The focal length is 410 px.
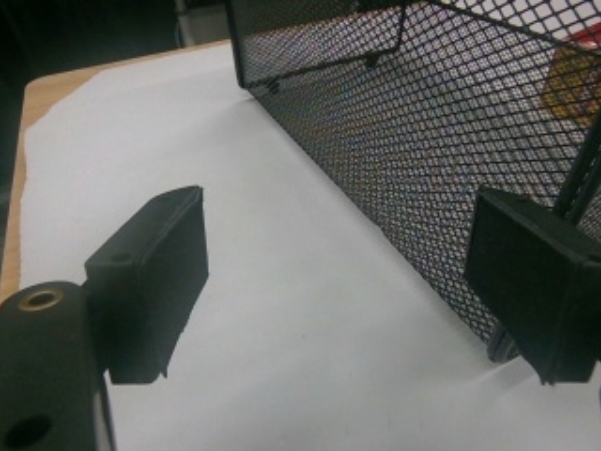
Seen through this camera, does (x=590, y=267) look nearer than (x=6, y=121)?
Yes

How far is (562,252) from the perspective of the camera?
0.248 ft

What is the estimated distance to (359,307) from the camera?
19.5 centimetres

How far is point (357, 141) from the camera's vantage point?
0.304 m

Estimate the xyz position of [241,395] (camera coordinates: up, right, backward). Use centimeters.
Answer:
(-6.9, -2.4, -16.6)

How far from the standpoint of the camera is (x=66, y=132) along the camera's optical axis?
0.344 metres

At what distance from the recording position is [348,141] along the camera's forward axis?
0.998 feet

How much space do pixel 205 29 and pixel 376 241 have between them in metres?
1.594

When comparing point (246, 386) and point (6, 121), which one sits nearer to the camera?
point (246, 386)

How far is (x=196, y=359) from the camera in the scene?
7.09 inches

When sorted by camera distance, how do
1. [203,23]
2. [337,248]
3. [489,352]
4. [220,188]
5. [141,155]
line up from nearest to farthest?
[489,352] → [337,248] → [220,188] → [141,155] → [203,23]

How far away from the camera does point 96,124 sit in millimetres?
353

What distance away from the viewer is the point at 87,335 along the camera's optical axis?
0.064m

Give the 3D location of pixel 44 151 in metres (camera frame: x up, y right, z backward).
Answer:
(0.058, -0.200, -0.322)

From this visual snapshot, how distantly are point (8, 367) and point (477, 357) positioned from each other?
0.549 feet

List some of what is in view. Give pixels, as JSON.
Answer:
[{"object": "basket", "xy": [438, 141]}]

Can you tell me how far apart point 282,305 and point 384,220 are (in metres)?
0.080

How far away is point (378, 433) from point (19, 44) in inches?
60.15
